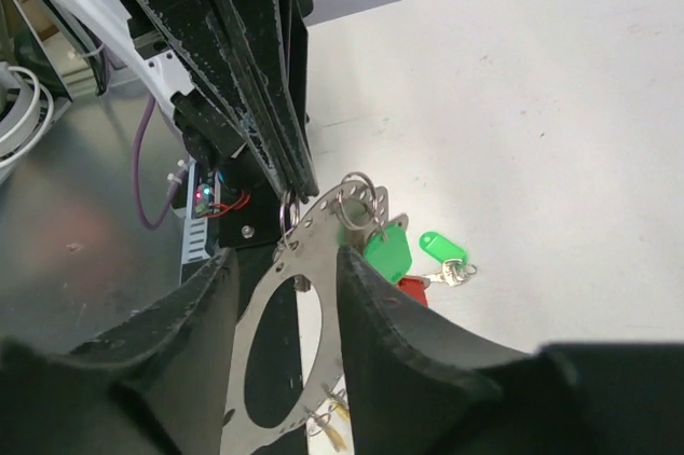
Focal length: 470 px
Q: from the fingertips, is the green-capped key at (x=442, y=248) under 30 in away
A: Yes
